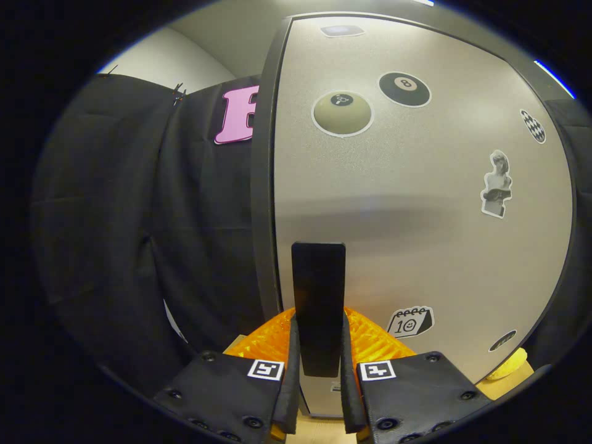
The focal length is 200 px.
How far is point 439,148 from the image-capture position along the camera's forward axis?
0.111 m

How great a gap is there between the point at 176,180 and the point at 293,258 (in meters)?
0.530

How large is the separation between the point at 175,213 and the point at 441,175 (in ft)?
1.924

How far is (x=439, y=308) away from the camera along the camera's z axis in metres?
0.124

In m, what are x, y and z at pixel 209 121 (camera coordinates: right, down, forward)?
(-0.247, -0.309, 0.437)

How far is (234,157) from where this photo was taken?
16.62 inches

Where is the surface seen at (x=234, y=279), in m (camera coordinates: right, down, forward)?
(-0.158, 0.161, 0.458)

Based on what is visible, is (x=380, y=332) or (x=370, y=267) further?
(x=370, y=267)

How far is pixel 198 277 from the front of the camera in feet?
1.608

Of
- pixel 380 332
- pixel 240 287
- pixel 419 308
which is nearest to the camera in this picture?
pixel 380 332

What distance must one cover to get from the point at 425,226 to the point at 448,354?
18.7cm

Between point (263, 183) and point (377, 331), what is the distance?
0.139m

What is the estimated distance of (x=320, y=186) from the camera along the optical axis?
0.459 ft

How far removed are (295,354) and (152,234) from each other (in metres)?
0.658

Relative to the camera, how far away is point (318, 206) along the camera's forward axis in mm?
142

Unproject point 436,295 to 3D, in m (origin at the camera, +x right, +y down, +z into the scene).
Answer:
(0.116, 0.071, 0.124)

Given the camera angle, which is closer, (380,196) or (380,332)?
(380,332)

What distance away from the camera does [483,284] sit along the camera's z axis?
109 millimetres

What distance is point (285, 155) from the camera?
0.144 m

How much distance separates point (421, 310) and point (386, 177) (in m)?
0.130

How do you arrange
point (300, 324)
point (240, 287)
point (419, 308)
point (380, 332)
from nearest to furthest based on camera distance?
point (380, 332), point (300, 324), point (419, 308), point (240, 287)

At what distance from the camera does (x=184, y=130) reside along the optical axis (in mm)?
462

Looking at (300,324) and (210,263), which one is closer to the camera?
(300,324)
